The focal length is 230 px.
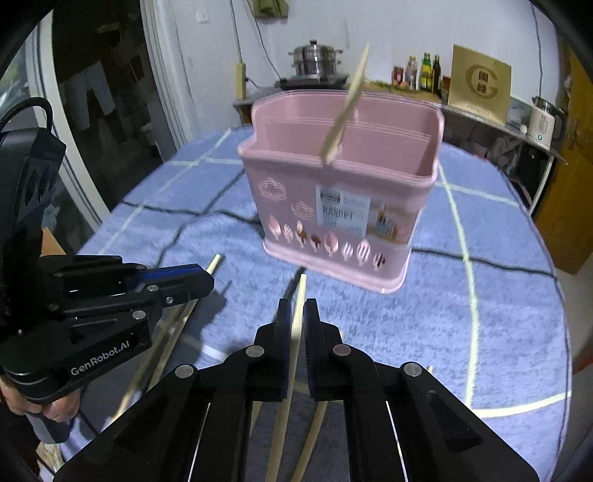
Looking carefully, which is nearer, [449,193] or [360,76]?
[360,76]

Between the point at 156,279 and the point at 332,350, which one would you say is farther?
the point at 156,279

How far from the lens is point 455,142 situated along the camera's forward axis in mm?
1002

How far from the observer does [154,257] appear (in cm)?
24.6

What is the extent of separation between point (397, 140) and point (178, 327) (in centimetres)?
24.0

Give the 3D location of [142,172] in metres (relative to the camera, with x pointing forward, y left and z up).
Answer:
(2.281, 1.907, 0.954)

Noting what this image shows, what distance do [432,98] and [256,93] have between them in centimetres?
98.8

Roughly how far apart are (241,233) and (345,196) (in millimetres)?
148

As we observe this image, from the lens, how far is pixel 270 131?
0.18 meters

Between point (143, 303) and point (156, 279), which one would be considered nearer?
point (143, 303)

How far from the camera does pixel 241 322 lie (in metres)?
0.18

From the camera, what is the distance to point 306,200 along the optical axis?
0.537 ft

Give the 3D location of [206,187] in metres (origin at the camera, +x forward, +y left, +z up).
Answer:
(0.347, 0.146, 0.102)

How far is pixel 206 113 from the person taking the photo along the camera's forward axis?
97.3 centimetres

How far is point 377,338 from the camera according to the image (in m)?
0.16

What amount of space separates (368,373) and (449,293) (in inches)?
6.18

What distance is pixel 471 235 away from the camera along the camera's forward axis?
21.3 centimetres
